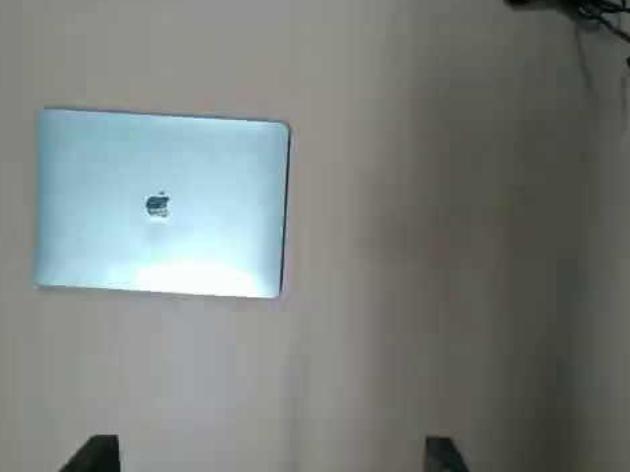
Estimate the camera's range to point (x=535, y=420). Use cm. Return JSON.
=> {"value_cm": 64.8}
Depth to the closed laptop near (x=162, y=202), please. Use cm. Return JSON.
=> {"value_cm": 62.8}
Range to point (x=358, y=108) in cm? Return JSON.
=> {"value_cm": 64.1}
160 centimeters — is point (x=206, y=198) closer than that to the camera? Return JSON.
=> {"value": true}
